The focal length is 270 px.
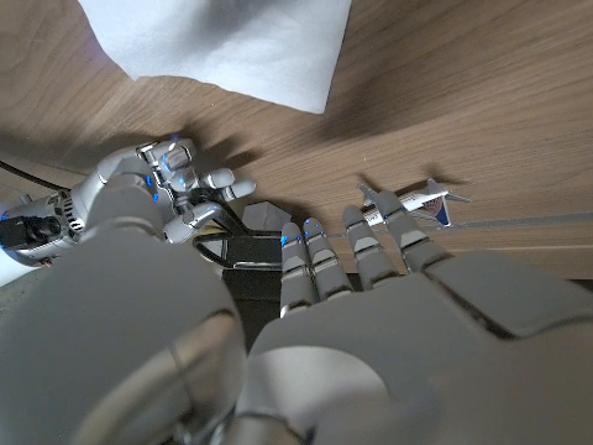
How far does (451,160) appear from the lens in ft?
0.79

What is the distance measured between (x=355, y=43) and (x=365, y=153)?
104mm

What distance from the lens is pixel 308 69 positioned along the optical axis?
18.2cm

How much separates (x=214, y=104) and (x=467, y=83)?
188 millimetres

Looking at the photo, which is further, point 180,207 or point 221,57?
point 180,207

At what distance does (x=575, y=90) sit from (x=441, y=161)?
9.2 cm

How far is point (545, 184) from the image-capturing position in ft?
0.81

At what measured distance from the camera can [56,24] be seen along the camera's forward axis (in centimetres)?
19.5

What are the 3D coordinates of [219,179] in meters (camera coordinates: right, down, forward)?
(-0.086, -0.043, 0.307)

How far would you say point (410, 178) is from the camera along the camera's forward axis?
278 mm

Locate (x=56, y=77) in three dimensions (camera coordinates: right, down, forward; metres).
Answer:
(-0.212, -0.117, 0.246)

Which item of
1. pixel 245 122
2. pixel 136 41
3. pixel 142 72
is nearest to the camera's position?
pixel 136 41

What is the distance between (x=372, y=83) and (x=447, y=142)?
3.29 inches

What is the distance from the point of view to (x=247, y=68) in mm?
193

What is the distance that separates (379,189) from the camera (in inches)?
12.22

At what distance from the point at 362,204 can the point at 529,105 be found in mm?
192

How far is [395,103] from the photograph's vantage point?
19.8 centimetres

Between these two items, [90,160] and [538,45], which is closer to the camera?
[538,45]

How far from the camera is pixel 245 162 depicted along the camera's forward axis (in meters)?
0.32

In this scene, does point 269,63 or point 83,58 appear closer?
point 269,63

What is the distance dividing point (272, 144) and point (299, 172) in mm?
52

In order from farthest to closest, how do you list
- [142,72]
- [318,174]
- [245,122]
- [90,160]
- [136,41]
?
1. [90,160]
2. [318,174]
3. [245,122]
4. [142,72]
5. [136,41]

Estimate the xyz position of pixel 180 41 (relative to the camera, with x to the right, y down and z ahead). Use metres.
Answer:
(-0.075, -0.108, 0.181)
